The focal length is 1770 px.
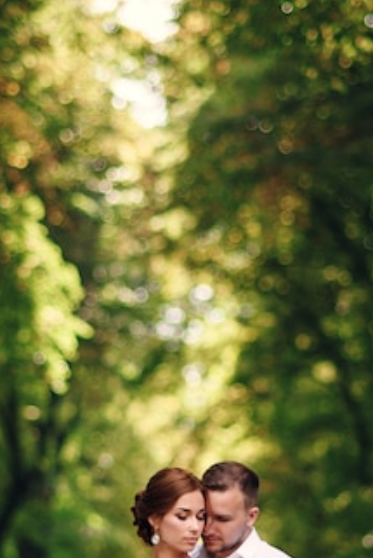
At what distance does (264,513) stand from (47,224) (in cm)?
1673

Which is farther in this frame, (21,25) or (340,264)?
(340,264)

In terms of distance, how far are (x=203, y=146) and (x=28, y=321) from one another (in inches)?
152

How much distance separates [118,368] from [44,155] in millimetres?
10913

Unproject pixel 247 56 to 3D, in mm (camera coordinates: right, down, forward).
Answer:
(827, -3033, 24287)

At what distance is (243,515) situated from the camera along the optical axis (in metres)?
6.18

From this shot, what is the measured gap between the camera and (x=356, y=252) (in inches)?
1265

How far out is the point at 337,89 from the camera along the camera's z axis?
22.9 m

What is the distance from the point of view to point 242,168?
2646 centimetres

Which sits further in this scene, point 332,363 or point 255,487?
point 332,363

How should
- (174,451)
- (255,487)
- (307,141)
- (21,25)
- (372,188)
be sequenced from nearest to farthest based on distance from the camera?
(255,487), (21,25), (307,141), (372,188), (174,451)

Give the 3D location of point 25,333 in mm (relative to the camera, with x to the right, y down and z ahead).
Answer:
(-2339, 792, 25647)

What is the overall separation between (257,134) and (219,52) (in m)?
2.29

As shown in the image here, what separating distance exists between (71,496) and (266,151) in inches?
920

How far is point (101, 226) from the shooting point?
121 ft

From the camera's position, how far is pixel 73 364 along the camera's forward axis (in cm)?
3655

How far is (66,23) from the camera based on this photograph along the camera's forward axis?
2494cm

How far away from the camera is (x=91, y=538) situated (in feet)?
152

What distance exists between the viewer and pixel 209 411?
41.4 metres

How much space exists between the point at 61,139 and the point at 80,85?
5.67 feet

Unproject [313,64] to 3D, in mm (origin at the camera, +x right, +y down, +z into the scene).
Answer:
(1702, -2875, 23952)

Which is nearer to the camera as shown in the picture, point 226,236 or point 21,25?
point 21,25

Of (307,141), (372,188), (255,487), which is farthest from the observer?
(372,188)
